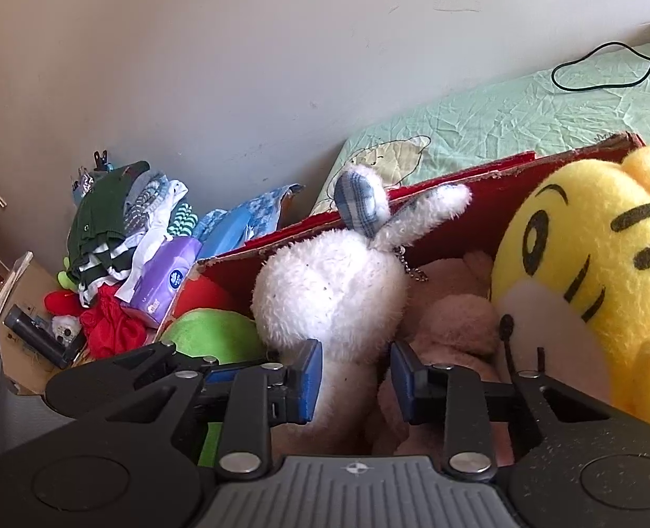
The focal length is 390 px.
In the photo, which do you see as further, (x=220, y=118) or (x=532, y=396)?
(x=220, y=118)

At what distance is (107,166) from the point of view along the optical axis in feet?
2.73

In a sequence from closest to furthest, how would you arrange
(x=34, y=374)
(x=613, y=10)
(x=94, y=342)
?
(x=613, y=10) < (x=94, y=342) < (x=34, y=374)

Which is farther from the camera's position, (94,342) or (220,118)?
(220,118)

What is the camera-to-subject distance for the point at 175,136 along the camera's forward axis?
2.497 feet

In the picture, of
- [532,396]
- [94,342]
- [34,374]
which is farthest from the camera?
[34,374]

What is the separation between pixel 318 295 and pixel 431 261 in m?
0.07

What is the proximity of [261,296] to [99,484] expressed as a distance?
0.449ft

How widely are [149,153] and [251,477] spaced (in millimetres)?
905

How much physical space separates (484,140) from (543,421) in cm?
42.5

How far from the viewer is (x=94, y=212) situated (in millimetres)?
645

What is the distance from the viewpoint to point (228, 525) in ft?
0.14

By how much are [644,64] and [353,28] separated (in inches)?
16.66

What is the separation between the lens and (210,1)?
1.704 ft

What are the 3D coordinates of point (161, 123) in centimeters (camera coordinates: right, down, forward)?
(-35.2, -29.2, 74.5)

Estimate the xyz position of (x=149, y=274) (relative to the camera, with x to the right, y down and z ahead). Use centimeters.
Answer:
(-28.1, 1.8, 58.3)

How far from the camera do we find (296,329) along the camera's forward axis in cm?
17.0

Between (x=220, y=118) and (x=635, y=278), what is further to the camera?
(x=220, y=118)

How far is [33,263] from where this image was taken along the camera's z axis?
981mm

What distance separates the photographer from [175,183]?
75.2cm

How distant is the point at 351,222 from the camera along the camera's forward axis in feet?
0.62

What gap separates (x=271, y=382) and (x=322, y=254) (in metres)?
0.09

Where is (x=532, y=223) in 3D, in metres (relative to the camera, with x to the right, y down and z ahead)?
(0.071, -0.014, 0.121)
